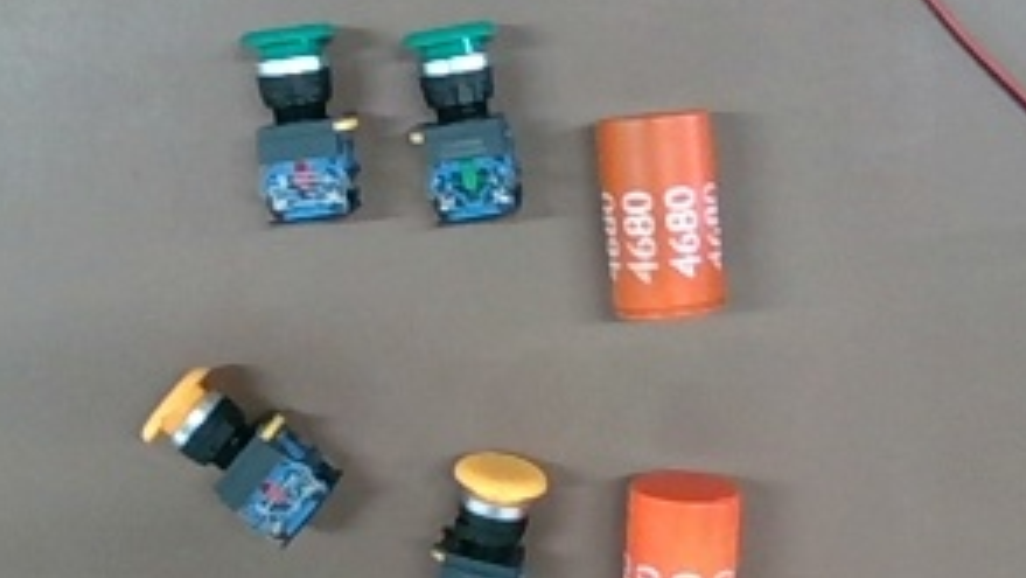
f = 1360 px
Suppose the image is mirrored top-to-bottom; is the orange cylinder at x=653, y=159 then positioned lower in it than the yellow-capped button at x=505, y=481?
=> yes
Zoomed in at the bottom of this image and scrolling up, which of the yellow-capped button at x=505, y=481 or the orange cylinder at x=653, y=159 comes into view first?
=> the yellow-capped button
